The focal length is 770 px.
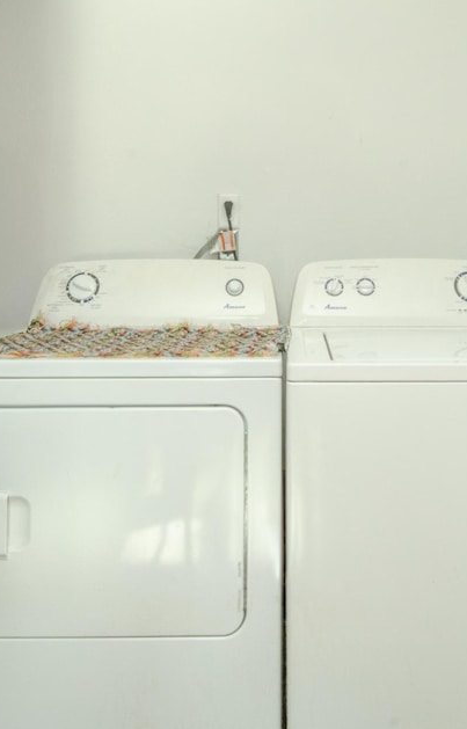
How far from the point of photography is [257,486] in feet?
4.80

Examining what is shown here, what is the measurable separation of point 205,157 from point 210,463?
1.09 metres

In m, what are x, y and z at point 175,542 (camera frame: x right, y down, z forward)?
(-0.11, 0.34, 1.48)

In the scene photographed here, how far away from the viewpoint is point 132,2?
2.17m

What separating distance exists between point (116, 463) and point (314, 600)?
451 millimetres

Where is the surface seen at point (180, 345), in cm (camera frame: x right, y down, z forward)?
(-11, -4, 162)

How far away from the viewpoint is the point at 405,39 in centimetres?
215

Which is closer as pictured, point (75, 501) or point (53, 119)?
point (75, 501)

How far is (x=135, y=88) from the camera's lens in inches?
86.7

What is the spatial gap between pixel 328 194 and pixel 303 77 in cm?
34

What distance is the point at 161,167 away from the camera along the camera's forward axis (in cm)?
222

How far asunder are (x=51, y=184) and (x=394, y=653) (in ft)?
5.13

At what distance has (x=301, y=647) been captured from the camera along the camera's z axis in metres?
1.44

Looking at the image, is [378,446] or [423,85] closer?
[378,446]

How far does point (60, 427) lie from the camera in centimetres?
149

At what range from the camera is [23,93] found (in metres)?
2.21

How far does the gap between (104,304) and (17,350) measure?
0.42 m

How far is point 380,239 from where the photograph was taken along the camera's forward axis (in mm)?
2225

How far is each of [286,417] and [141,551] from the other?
37 centimetres

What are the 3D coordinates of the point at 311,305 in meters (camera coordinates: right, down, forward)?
(0.20, -0.15, 1.95)

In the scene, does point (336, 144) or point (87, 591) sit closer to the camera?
point (87, 591)
